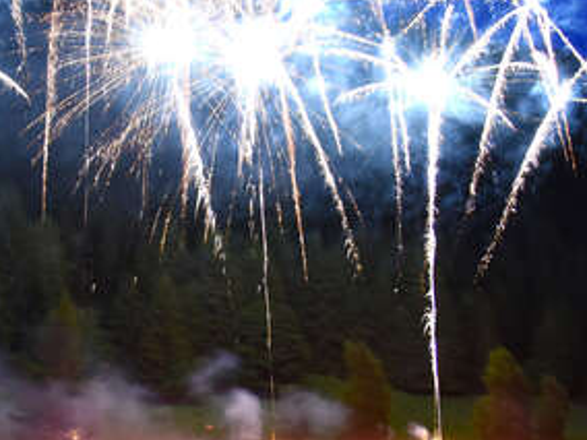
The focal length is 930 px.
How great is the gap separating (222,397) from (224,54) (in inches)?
2126

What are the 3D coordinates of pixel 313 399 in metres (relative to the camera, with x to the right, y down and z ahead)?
(1.35, 13.08, 68.63)

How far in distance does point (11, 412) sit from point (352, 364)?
940 inches

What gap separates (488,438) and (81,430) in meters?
25.4

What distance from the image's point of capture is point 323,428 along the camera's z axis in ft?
211

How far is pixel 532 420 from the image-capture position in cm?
6142

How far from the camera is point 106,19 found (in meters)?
27.2

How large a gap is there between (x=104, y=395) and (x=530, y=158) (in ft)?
170

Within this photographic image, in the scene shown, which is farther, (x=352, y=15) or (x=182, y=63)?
(x=352, y=15)

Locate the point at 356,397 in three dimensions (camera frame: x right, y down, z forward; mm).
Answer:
(3905, 11238, 59951)

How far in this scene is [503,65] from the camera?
84.9ft

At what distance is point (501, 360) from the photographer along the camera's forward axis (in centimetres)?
6085

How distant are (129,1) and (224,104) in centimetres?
500

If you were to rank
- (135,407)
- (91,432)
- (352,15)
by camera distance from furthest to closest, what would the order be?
(135,407) > (91,432) > (352,15)

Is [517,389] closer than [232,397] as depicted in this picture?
Yes

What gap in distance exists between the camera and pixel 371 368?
60.4 metres

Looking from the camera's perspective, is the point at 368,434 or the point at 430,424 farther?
the point at 430,424

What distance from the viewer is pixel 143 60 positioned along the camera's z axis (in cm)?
3310

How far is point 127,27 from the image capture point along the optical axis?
28.6 metres

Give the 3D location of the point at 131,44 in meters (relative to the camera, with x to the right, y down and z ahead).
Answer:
(-5.11, -5.54, 29.05)

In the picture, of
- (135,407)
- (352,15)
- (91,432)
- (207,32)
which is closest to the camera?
(207,32)

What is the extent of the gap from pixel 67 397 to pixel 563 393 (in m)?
33.5

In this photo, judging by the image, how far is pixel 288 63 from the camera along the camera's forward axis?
33.1 metres
